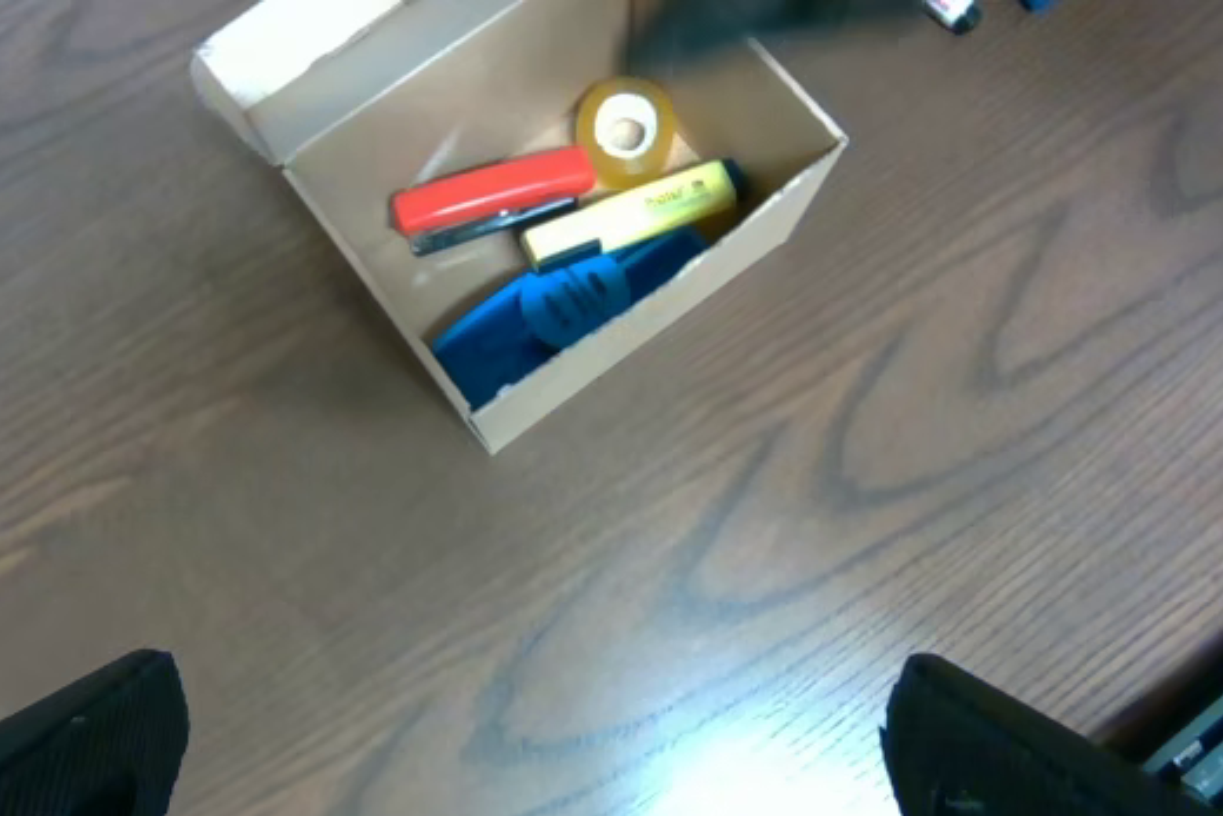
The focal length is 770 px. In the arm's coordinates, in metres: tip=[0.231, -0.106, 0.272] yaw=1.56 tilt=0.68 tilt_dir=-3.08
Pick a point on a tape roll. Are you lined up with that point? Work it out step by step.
Tape roll: pixel (629, 125)
Going straight down, the gripper lands at: (557, 623)
Offset right in the picture ≈ 0.037 m
Offset up in the picture ≈ 0.255 m
Picture right, in the arm's axes = (cos(yaw), sin(yaw)) = (cos(1.56), sin(1.56)) = (0.011, 1.000)
Picture up, in the arm's axes = (-sin(yaw), cos(yaw)) = (-1.000, 0.011)
Move = offset right × picture right + offset up × picture up = 0.037 × (0.011, 1.000) + 0.255 × (-1.000, 0.011) = (-0.255, 0.040) m
New position = tip + move = (0.231, -0.106) + (-0.255, 0.040) = (-0.024, -0.066) m
Length of the move = √((-0.255)² + 0.040²) = 0.258 m
Lined up (within 0.02 m)? 0.258 ≥ 0.02, so no
